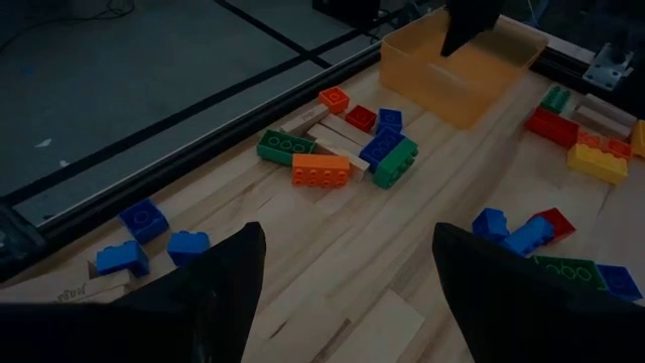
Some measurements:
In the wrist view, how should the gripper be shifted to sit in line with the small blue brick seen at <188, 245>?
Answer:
left 13.2 cm / down 9.5 cm
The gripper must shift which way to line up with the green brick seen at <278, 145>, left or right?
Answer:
left
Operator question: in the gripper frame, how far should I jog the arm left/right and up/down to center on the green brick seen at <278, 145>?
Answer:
left 6.7 cm / down 3.5 cm
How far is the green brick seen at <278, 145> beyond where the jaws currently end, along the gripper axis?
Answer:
29.2 cm
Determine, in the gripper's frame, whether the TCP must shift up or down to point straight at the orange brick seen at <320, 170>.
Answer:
down
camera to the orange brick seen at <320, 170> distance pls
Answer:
36.7 cm
